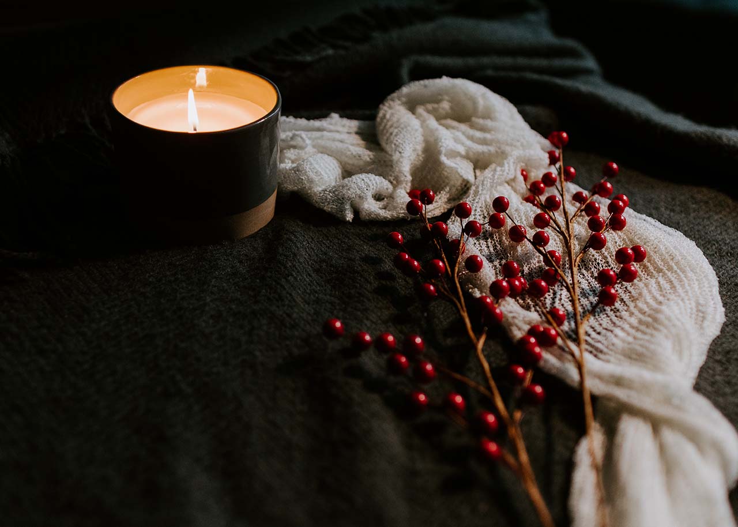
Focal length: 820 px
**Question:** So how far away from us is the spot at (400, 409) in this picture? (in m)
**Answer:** 0.36 m

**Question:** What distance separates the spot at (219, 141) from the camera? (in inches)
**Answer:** 15 in

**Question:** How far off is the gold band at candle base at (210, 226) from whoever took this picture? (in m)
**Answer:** 0.42 m

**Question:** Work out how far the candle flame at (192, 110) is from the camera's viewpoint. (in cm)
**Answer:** 42 cm

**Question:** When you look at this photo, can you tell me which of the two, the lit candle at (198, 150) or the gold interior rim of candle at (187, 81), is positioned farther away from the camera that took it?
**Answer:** the gold interior rim of candle

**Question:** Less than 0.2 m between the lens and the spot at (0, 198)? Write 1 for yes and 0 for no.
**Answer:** 0

